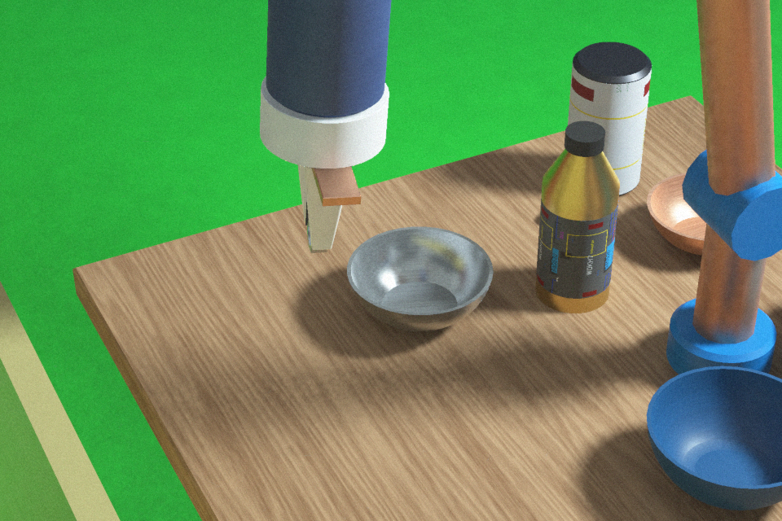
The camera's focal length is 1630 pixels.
Q1. How far is the point at column 550, row 418 from me, looking through this camera?
A1. 1.19 m.

Q2. How far is the can at column 613, row 102 from me, looking through this camera?
A2. 1.35 m.

Q3. How far is the point at column 441, row 312 from me, looking through this camera?
A3. 1.23 m.

Q4. How far is the bowl at column 419, row 277 from me, looking through this camera?
A4. 1.32 m.

Q5. How far is the point at column 624, row 317 from me, looking through this camera?
A5. 1.29 m.

Q6. How far is the point at column 416, row 245 from me, looking through this camera?
A6. 1.32 m.

Q7. Does the bottle at column 577, row 224 fall at a range of less than 0.8 m from the camera? Yes or no?
A7. No.

Q8. So how far away from us is the point at column 696, row 248 in this picture?
A8. 1.32 m.

